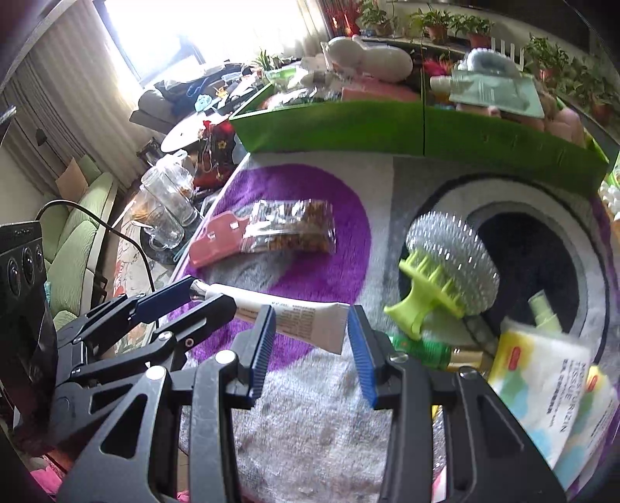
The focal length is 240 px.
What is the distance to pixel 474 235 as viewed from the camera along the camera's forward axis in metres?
0.11

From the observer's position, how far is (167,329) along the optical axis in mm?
104

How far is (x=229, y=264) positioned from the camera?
0.803 ft

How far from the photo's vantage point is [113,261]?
1.30m

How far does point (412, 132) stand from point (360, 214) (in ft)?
0.39

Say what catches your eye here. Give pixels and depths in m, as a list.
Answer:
- green bottle (422,350): 0.140 m
- green-handled scrubber (450,266): 0.117 m

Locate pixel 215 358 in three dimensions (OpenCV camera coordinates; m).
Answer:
(-0.034, 0.038, 0.073)

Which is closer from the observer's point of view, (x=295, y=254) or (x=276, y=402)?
(x=276, y=402)

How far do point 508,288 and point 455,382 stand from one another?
0.490 feet

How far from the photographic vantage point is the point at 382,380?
0.07 m

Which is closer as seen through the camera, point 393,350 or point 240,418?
point 393,350

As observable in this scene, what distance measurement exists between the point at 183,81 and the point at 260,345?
179.9 centimetres

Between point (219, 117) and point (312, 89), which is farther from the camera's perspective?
point (219, 117)

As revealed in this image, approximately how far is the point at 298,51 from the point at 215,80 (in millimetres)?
1269

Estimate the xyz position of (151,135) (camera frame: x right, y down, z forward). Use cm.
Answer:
(-156.7, -113.9, 172.0)

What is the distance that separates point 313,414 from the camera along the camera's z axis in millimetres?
147

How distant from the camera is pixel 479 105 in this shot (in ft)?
0.57

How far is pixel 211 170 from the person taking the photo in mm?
640
